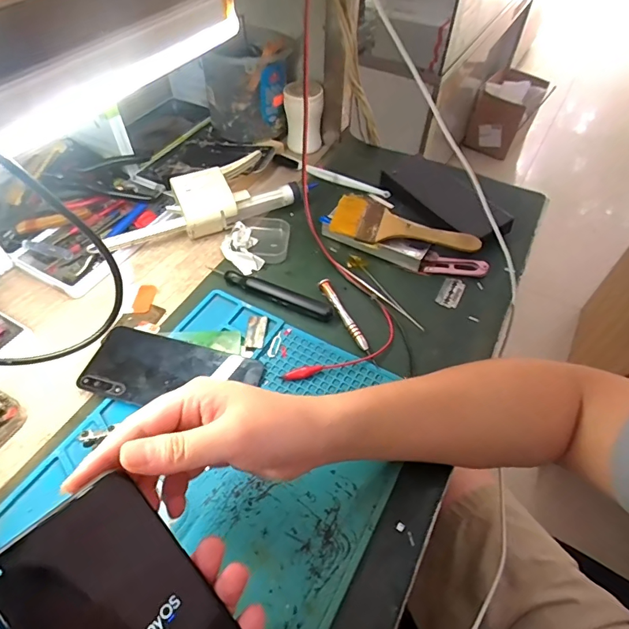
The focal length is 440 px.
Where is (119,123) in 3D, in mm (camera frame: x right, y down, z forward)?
(-239, -234, 541)

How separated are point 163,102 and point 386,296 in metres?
0.509

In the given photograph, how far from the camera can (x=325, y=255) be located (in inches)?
20.10

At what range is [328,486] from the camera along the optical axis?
0.346m

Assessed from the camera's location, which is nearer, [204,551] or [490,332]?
[204,551]

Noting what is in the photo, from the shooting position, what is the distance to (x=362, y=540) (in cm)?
32.3

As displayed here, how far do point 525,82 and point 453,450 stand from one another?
8.218ft

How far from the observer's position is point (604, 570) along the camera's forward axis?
2.035ft

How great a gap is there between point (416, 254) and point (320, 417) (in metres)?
0.270

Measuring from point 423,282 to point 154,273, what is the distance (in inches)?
11.79

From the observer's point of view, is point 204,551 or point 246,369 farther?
point 246,369

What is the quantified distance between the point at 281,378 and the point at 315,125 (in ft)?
1.318

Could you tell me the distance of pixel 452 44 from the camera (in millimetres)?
1116

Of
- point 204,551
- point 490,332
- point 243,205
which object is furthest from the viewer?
point 243,205

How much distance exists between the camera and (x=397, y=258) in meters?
0.499

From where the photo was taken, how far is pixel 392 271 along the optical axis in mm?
496

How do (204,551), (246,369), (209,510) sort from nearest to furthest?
(204,551), (209,510), (246,369)

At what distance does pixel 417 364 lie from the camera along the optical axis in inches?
16.68

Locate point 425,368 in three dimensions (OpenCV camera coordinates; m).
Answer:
(0.106, 0.051, 0.420)

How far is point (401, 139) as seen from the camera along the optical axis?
1.328 metres

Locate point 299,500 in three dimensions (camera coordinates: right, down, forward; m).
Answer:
(-0.012, 0.143, 0.340)

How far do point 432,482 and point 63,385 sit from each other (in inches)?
12.96
